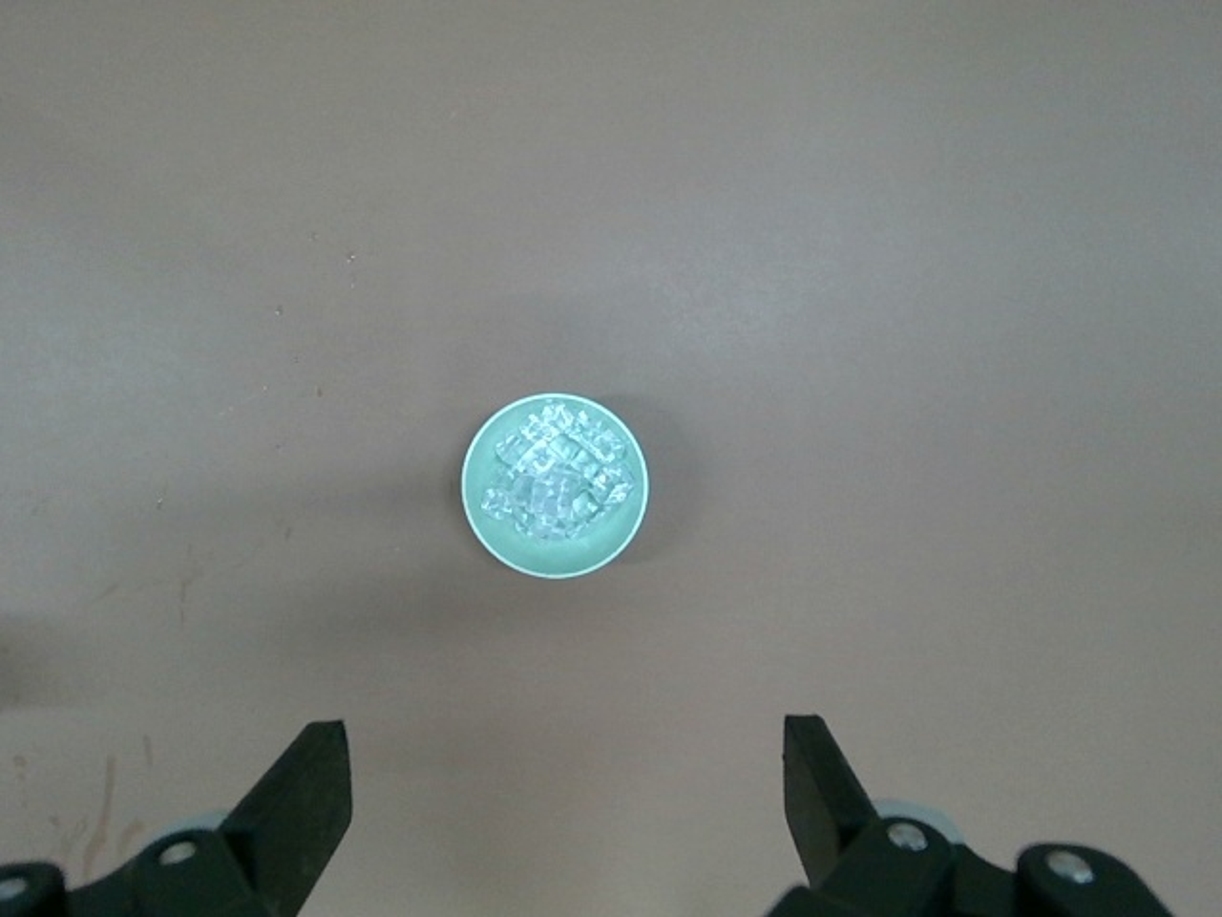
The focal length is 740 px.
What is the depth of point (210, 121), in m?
0.553
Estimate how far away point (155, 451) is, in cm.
58.2
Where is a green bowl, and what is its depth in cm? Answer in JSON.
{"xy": [541, 558], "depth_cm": 55.4}
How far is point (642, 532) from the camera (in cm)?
58.5
